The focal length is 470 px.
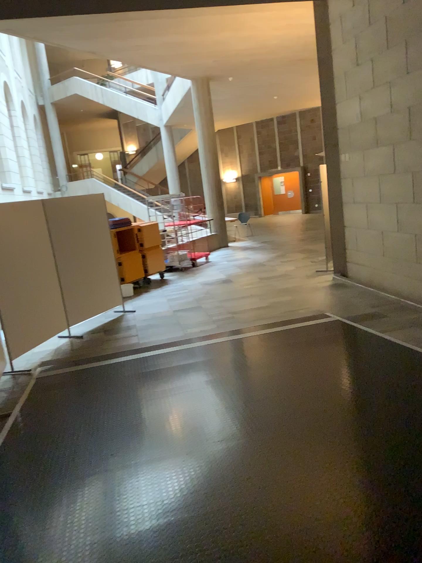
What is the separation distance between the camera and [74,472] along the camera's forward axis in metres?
2.85

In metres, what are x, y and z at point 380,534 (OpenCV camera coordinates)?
(0.72, 1.09, 2.00)

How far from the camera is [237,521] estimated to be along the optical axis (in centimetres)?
219

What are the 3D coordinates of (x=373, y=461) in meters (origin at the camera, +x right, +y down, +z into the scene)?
(0.88, 0.99, 2.54)

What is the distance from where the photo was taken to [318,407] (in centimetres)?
329

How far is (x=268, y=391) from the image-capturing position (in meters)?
3.68

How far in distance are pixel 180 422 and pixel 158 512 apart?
1.01 metres

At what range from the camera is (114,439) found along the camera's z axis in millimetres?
3219

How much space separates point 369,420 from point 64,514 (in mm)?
1897

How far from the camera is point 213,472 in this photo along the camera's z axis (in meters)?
2.63

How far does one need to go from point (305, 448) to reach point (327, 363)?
152 centimetres

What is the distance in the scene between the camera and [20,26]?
327cm

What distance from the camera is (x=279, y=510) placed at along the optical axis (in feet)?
7.30

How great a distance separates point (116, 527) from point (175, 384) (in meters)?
1.86

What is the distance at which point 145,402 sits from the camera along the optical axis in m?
3.81

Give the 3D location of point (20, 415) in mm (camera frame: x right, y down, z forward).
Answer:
(-1682, 1189, 4086)
